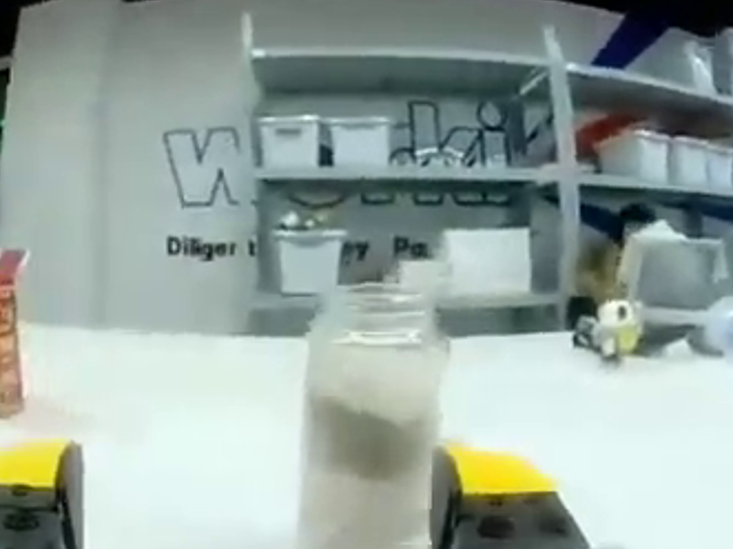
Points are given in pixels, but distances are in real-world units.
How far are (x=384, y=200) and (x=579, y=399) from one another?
2187mm

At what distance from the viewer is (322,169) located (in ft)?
6.738

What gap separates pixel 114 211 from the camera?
8.251ft

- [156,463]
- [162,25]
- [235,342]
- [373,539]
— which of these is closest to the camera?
[373,539]

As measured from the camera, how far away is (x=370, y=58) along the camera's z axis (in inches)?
79.92

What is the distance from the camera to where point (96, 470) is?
32.0 cm

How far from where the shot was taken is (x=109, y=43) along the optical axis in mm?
2323

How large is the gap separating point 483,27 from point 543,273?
154.5cm

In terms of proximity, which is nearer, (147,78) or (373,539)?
(373,539)

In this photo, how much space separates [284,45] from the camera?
254.0cm

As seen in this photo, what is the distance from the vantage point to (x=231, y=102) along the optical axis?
2.543m

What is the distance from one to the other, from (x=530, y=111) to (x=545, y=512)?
2.935 meters

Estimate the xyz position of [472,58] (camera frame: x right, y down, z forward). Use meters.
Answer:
(0.551, -0.998, 2.037)

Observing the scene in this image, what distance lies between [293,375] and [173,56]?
2567 millimetres

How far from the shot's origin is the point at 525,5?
2638 mm

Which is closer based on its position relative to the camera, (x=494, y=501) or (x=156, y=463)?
(x=494, y=501)

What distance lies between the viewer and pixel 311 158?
2077 millimetres

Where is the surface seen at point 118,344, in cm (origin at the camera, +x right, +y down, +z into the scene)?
(-45.3, 14.0, 77.9)

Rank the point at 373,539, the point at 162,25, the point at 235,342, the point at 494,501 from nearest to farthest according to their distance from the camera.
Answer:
the point at 494,501, the point at 373,539, the point at 235,342, the point at 162,25

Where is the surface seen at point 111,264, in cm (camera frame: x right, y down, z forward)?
(-153.3, -3.9, 254.7)

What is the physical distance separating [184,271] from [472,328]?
1.714m

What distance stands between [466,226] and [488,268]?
21.78 inches

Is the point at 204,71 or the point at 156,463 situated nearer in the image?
the point at 156,463
